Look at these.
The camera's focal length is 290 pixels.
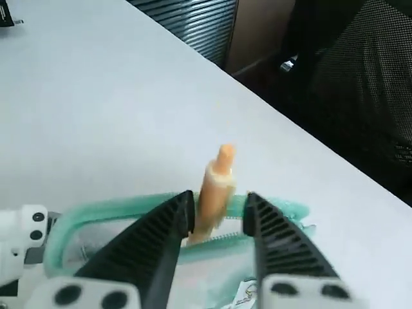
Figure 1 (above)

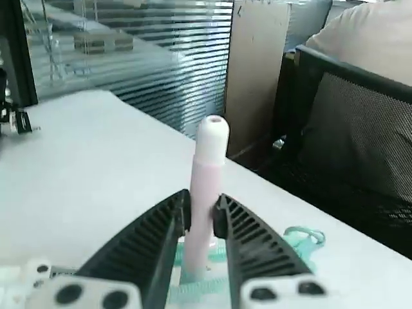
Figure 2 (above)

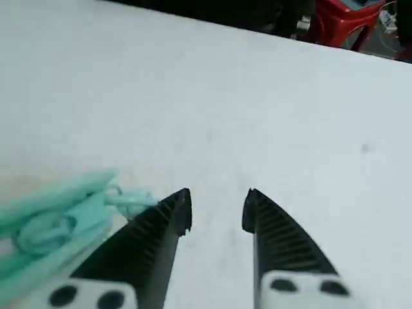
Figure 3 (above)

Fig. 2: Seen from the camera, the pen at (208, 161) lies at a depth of 13.1 cm.
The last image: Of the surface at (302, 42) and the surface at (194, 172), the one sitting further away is the surface at (302, 42).
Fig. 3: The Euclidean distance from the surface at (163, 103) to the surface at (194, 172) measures 9.3 cm.
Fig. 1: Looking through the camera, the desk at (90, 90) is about 43.4 cm away.
